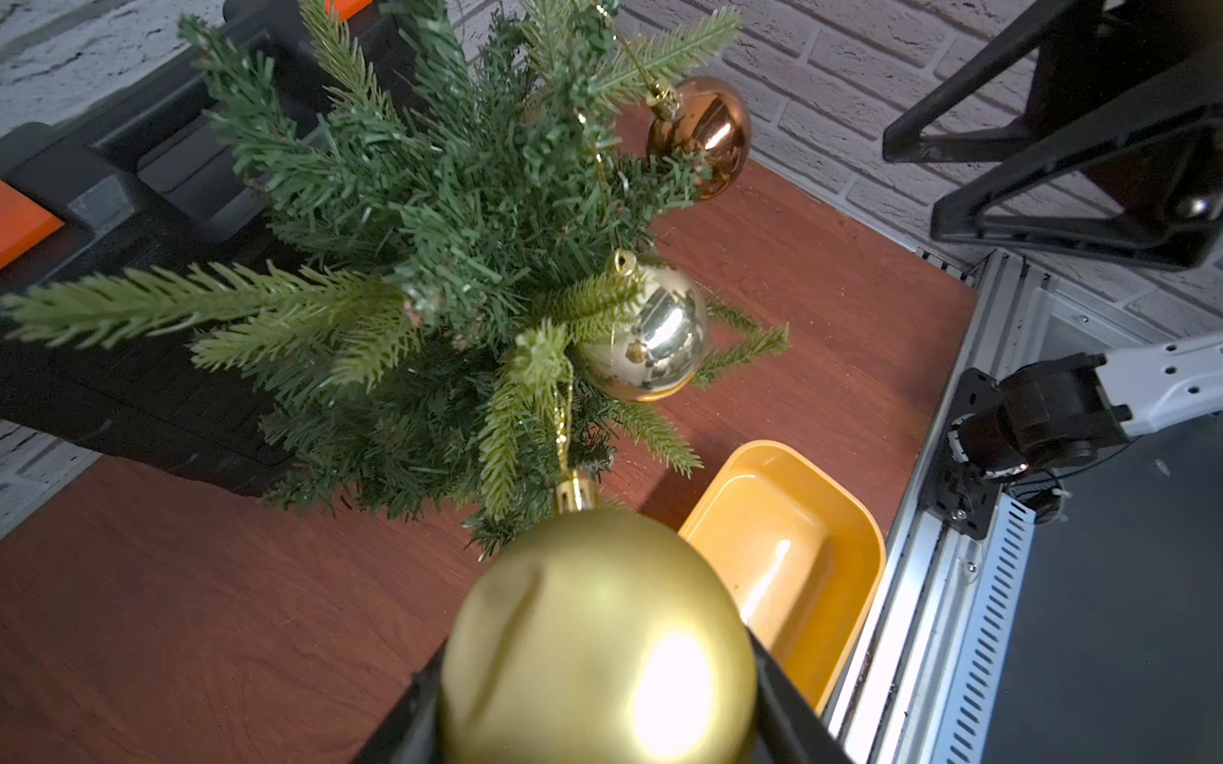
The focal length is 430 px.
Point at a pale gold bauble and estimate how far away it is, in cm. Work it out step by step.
Position in the image: (643, 361)
Endpoints: (620, 399), (675, 269)
Apparent size = sqrt((675 - 620)^2 + (399 - 269)^2) = 141 px
True size ≈ 5.3 cm
Depth = focal length * true size / apparent size = 430 * 5.3 / 141 = 16.2 cm
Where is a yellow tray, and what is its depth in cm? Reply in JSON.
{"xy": [787, 537], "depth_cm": 45.4}
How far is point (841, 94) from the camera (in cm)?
60.4
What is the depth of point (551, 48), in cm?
17.8
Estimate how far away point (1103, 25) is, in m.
0.169
